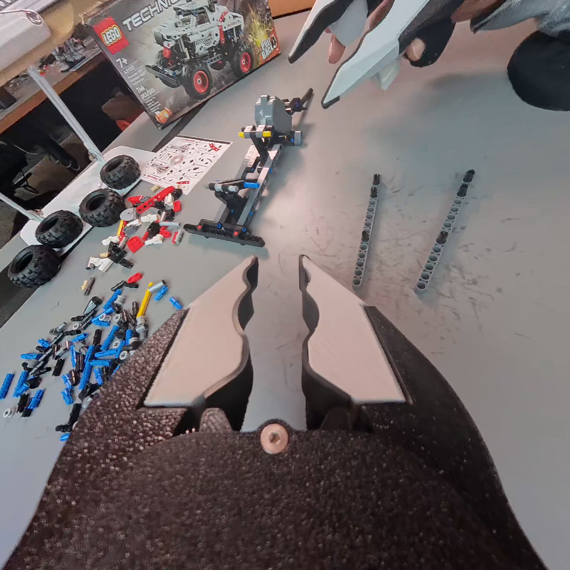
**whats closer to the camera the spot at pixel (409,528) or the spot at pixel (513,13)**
The spot at pixel (409,528)

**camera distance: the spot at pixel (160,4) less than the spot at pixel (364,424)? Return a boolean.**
False

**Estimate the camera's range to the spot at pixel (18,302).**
30.3 centimeters

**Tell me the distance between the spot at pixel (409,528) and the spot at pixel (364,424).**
2.3 centimeters

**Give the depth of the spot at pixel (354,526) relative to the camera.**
4.0 centimeters

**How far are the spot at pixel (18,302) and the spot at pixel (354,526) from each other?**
43.8 centimeters

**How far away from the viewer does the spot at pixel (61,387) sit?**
22.0 centimeters

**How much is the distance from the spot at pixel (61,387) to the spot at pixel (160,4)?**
50.0 centimeters

